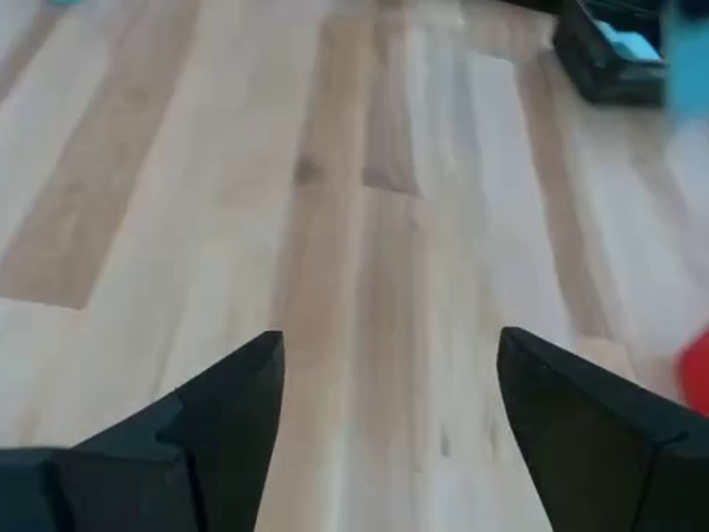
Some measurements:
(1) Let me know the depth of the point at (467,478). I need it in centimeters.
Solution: About 22.9 cm
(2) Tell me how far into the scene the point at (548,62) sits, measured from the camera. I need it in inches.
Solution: About 17.9 in
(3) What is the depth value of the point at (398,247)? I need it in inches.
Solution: About 11.6 in
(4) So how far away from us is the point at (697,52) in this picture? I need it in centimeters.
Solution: About 20.4 cm
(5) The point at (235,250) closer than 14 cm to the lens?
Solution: No
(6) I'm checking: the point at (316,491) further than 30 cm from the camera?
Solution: No
